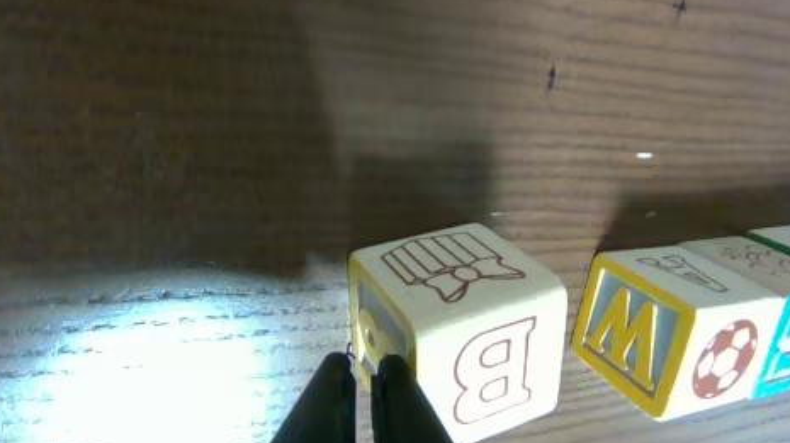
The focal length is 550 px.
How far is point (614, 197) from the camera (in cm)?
13.9
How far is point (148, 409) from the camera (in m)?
0.106
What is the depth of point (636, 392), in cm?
13.0
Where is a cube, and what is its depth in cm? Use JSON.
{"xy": [456, 302], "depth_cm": 9.3}
